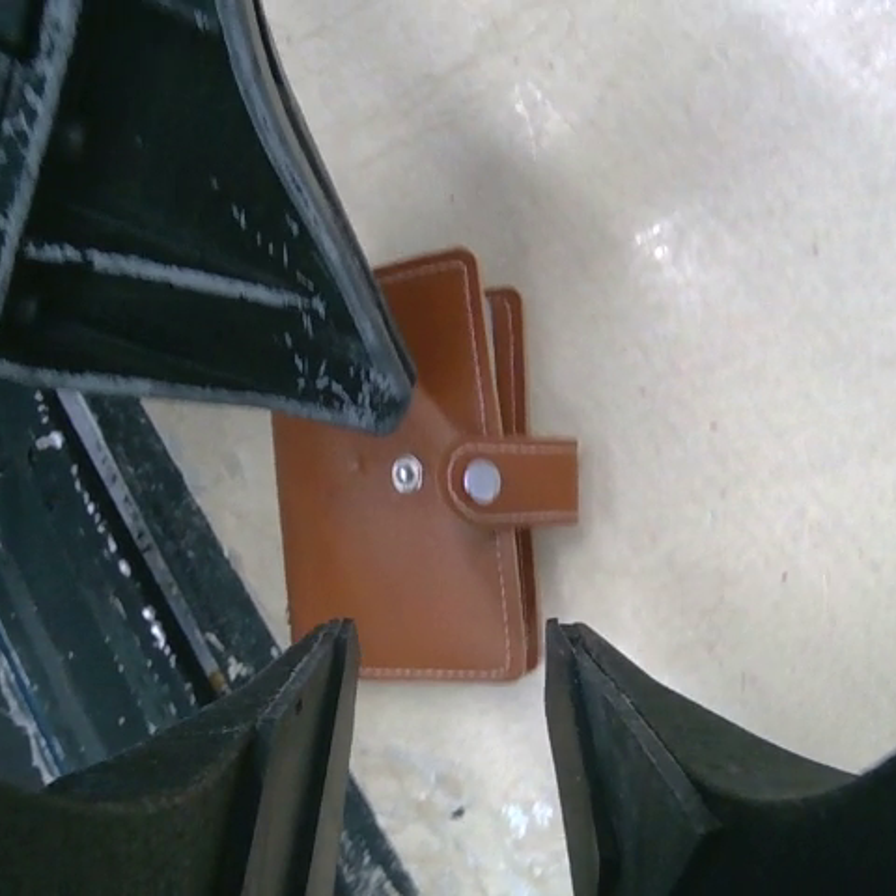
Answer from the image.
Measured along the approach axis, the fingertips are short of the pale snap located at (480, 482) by 0.04m.
